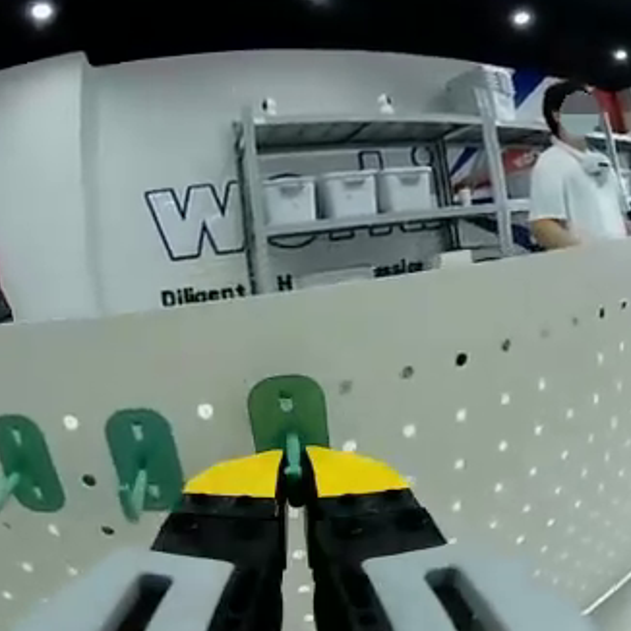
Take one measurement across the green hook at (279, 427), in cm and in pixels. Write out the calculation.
Actual size ≈ 2.4 cm
Opposite edges: (251, 430), (327, 424)
Size in the image = √((327 − 251)² + (430 − 424)²) = 76 px
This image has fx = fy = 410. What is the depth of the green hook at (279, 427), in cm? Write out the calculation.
Depth = focal length × actual size ÷ size in the image = 410 × 2.4 ÷ 76 = 12.9 cm
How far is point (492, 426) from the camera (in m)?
0.160
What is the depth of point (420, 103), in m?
2.879
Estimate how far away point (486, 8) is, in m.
2.605
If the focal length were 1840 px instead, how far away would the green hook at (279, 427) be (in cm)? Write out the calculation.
Depth = focal length × actual size ÷ size in the image = 1840 × 2.4 ÷ 76 = 58.1 cm
